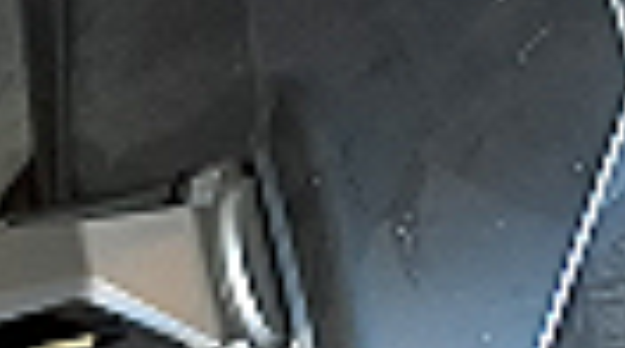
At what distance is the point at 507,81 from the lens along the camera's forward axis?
38.5cm

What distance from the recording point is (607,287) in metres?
0.62

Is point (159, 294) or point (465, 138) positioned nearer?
point (159, 294)

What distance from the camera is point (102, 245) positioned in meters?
0.27

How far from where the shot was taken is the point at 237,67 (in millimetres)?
469

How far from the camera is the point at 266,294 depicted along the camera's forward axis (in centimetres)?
35.3

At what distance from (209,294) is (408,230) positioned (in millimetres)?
137

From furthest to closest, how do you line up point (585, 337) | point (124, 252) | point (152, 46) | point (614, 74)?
point (585, 337), point (152, 46), point (614, 74), point (124, 252)

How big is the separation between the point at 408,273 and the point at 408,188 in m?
0.05

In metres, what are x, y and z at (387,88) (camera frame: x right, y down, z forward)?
(0.049, -0.056, 0.406)

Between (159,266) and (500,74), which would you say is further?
(500,74)

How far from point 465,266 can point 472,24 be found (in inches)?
6.02

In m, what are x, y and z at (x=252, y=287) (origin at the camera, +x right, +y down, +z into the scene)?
(-0.033, 0.062, 0.339)

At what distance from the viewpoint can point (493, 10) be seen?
39.2 cm

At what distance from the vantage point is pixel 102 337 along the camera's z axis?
0.30 m

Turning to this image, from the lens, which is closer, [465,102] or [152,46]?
[465,102]

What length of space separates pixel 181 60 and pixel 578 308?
1.512 ft

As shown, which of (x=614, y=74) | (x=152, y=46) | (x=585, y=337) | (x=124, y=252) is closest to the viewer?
(x=124, y=252)

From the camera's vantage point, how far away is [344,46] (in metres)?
0.42

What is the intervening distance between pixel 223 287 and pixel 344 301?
0.10 meters

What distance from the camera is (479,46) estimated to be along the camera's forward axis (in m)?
0.39

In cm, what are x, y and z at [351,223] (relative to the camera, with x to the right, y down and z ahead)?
(2.6, 3.2, 40.1)

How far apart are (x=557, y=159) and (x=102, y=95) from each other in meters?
0.35
